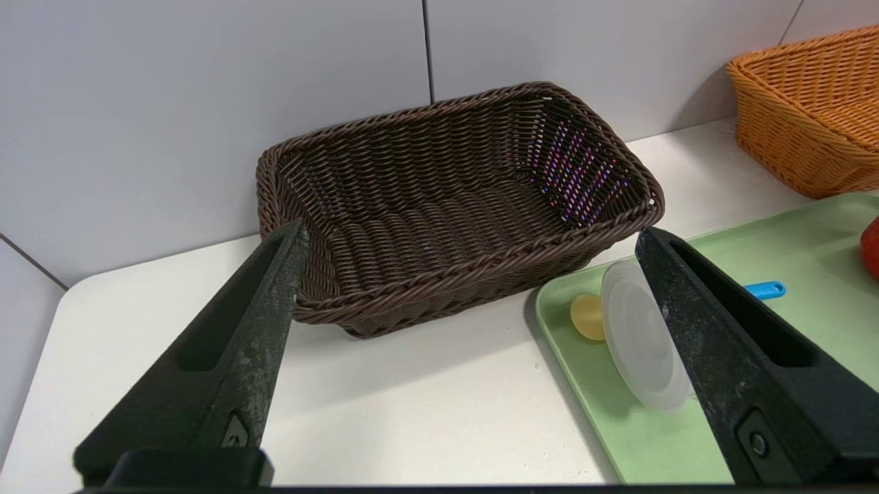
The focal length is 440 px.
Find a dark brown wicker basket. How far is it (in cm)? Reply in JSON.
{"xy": [440, 232], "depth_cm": 44.0}
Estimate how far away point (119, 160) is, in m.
0.374
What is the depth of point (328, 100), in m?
0.391
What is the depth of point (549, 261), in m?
0.317
